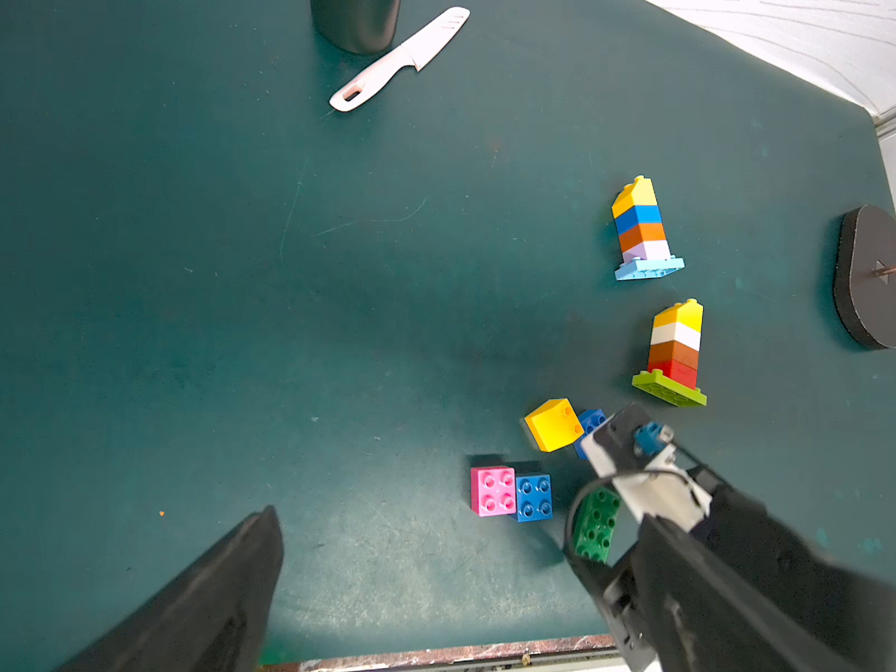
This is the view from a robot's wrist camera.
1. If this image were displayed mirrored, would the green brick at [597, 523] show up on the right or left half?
Left.
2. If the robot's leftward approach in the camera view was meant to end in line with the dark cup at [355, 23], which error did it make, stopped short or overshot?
Stopped short.
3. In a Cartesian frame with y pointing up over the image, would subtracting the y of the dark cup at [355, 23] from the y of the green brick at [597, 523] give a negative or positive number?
Negative.
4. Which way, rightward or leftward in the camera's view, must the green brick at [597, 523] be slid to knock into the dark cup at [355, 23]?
Leftward.
